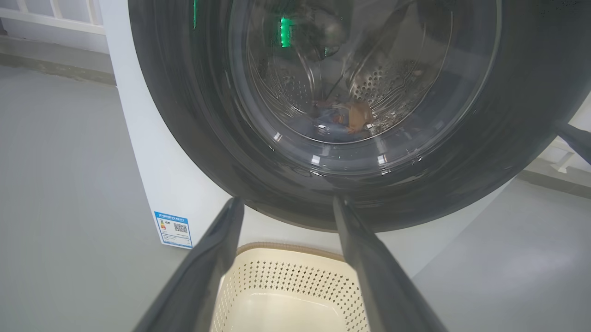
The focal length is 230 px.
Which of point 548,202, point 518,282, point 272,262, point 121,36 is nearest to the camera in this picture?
point 121,36

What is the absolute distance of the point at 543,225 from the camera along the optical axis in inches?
33.08

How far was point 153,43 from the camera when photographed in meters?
0.226

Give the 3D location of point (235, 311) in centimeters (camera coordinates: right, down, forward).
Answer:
(-11.9, 29.6, 43.5)

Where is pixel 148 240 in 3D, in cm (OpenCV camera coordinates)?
(-34.2, 18.6, 51.2)

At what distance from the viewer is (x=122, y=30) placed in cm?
24.8

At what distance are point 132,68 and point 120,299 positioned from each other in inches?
16.82

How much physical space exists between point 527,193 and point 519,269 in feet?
1.982

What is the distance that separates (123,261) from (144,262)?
4.2 cm

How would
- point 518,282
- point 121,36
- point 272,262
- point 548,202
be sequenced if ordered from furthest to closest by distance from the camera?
1. point 548,202
2. point 518,282
3. point 272,262
4. point 121,36

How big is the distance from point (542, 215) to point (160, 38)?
1.399 m

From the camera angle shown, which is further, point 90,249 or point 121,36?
point 90,249

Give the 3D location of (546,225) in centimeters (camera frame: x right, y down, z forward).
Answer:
(99.8, 25.6, 84.5)

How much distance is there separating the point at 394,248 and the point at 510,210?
31.70 inches

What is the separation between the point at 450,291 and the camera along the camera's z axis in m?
0.547

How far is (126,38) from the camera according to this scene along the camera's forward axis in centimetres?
25.2

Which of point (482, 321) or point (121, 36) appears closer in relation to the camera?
point (121, 36)

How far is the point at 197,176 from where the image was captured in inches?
14.14

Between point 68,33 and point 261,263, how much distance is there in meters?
1.304

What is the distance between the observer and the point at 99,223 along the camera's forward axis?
1.686 ft

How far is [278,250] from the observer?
418 millimetres

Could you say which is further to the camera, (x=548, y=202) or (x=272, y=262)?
(x=548, y=202)

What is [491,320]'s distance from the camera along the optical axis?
50.0cm
